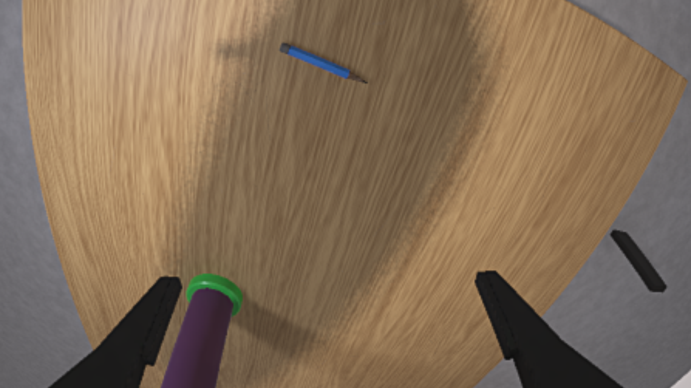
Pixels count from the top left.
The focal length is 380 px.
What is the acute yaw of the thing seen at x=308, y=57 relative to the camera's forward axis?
Approximately 63°.
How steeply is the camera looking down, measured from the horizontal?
Approximately 56°.
